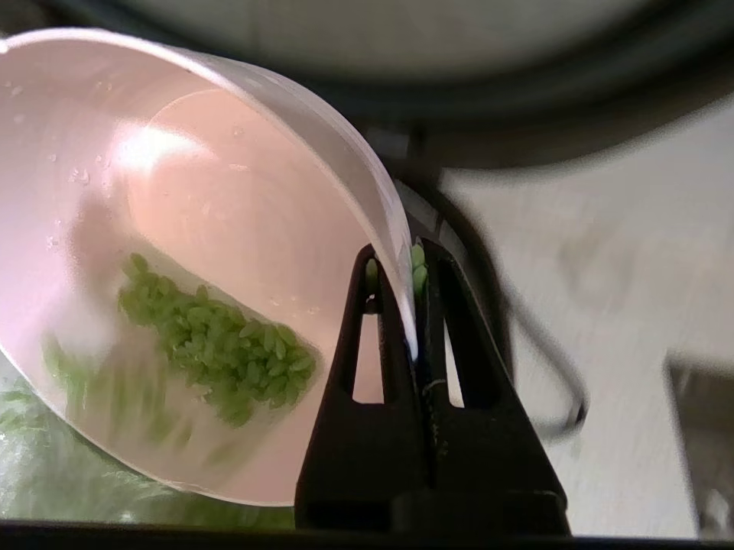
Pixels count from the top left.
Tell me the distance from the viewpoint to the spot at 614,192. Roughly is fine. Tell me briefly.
40 cm or so.
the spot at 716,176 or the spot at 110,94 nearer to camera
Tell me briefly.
The spot at 110,94.
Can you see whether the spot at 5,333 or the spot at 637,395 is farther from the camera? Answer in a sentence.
That would be the spot at 637,395.
